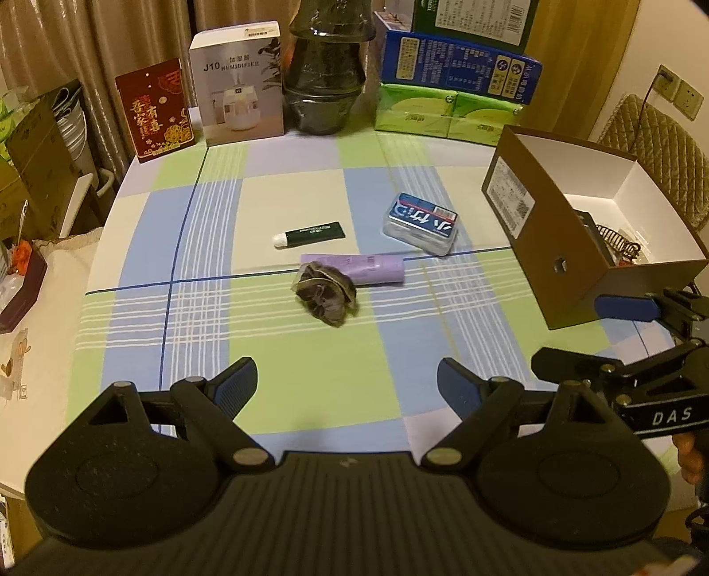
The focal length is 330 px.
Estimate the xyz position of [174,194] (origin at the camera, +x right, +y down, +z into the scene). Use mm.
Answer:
(-243, -126, 401)

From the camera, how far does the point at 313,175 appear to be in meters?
0.438

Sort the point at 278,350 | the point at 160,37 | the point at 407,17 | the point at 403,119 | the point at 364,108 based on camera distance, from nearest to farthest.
the point at 278,350 → the point at 407,17 → the point at 403,119 → the point at 364,108 → the point at 160,37

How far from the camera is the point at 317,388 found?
279 millimetres

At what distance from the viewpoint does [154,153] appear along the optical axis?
43.4cm

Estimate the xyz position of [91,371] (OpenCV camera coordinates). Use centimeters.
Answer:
(-26.6, 8.7, 25.8)

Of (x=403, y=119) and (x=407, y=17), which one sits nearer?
(x=407, y=17)

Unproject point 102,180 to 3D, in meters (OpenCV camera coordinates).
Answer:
(-1.140, -0.486, 1.159)

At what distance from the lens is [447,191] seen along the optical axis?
1.456 feet

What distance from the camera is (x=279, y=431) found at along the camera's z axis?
25.4cm

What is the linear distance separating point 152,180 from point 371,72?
15.71 inches

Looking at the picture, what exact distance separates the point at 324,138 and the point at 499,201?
28.5 cm

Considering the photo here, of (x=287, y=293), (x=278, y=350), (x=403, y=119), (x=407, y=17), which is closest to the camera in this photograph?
(x=278, y=350)

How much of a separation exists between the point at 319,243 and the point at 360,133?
9.88 inches

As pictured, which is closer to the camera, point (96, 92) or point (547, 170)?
point (547, 170)

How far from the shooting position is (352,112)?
0.548 m

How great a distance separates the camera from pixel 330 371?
289 mm

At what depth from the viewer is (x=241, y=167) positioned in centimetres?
44.0

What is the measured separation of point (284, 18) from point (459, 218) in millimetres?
1174

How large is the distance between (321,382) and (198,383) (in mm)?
196

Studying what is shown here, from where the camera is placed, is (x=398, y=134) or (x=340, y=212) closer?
(x=340, y=212)

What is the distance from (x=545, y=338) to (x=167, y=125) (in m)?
0.584

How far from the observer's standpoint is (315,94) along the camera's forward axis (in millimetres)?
423
